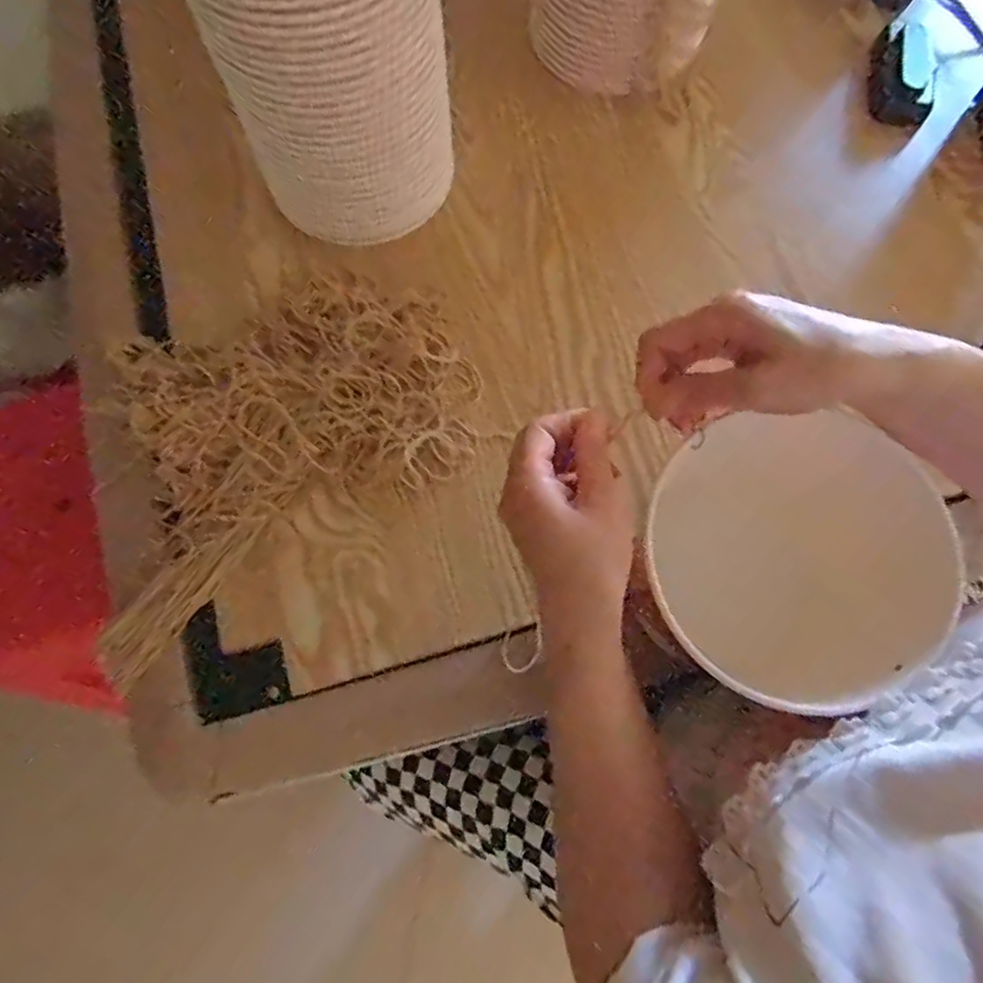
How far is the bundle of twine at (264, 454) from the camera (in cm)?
47.6
